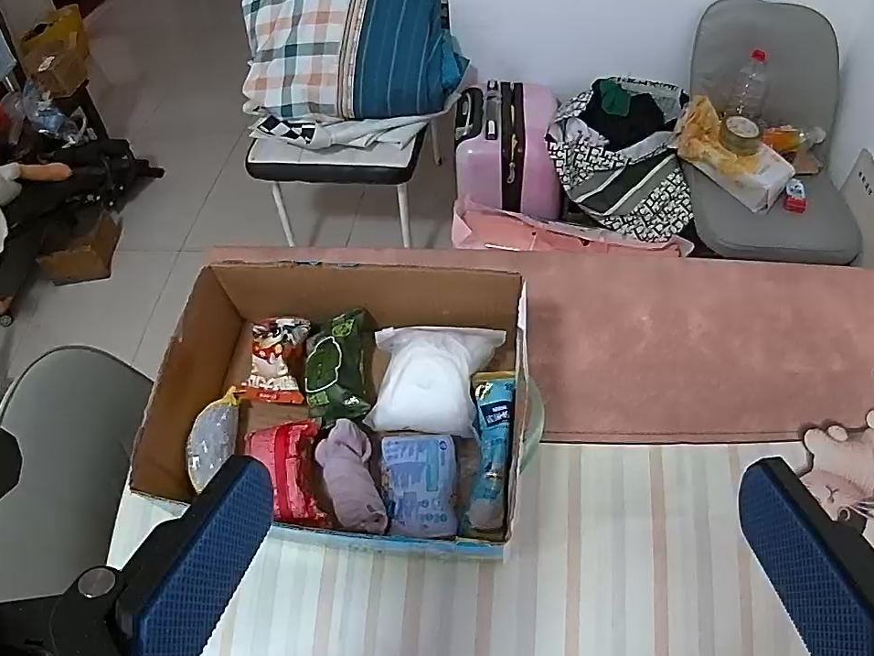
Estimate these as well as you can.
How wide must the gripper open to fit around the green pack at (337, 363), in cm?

7.5 cm.

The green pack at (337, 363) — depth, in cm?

54.4 cm.

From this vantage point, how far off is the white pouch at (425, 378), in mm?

527 mm.

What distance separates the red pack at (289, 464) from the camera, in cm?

49.1 cm.

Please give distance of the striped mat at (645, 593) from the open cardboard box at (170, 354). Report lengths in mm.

519 mm.

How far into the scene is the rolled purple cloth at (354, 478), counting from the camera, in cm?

48.8 cm.

